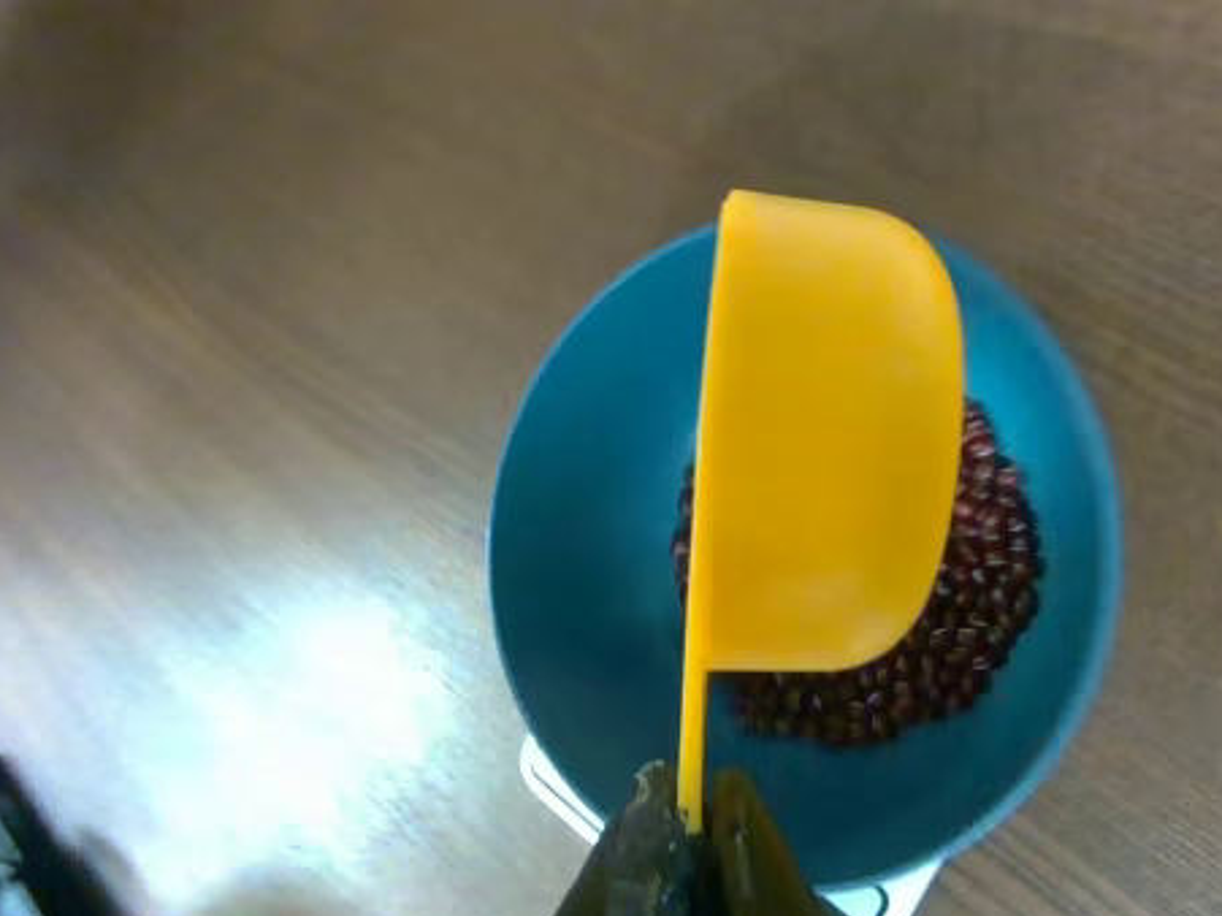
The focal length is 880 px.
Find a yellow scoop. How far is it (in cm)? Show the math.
Position in the image: (830, 378)
Edges: (695, 511), (946, 530)
Apparent size = √((946 - 695)² + (530 - 511)²) = 252 px
Physical size ≈ 3.1 cm
Depth = focal length · physical size / apparent size = 880 · 3.1 / 252 = 10.8 cm
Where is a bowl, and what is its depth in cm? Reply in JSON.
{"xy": [884, 808], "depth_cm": 23.2}
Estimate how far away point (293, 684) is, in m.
0.44
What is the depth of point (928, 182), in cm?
31.8
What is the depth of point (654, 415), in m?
0.29
